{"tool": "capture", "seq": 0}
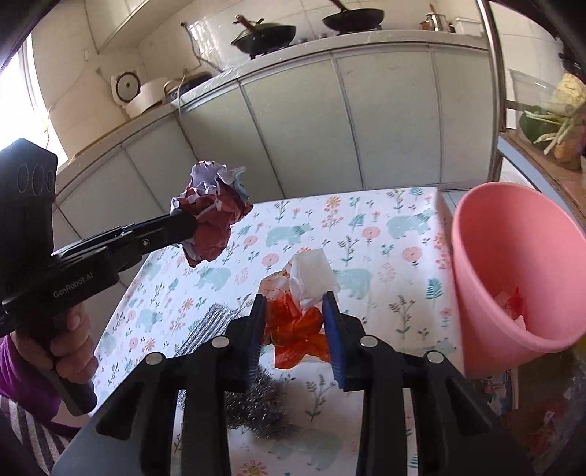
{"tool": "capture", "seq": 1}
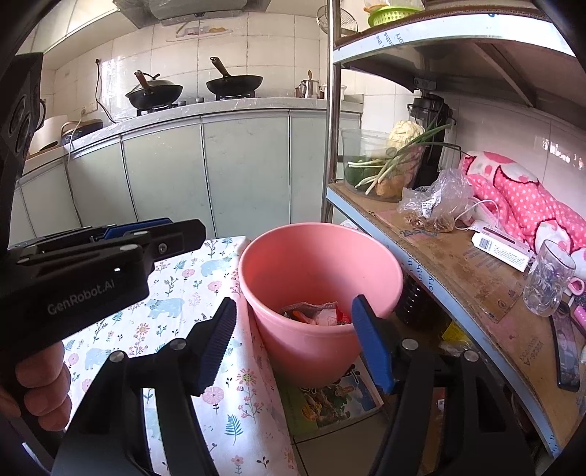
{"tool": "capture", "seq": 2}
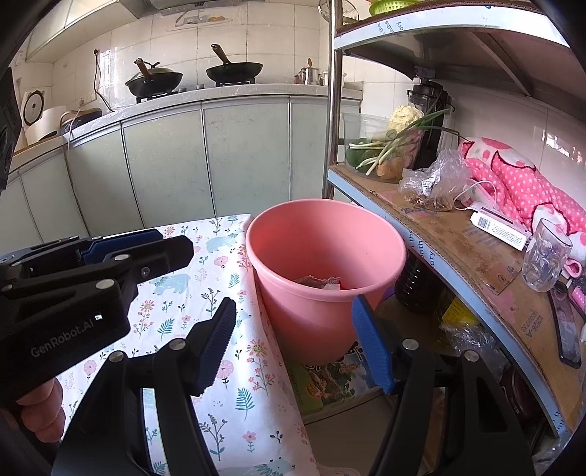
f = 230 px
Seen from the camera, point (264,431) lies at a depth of 12.9 cm.
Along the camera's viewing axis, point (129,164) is 79.1 cm out.
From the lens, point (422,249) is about 33.6 cm away.
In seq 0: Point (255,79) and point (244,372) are 97.6 cm apart.
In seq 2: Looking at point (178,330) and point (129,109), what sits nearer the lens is point (178,330).
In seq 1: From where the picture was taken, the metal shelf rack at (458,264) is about 28.2 cm away.
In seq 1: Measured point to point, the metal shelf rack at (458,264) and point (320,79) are 156.6 cm apart.
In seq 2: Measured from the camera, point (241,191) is 106.2 cm away.
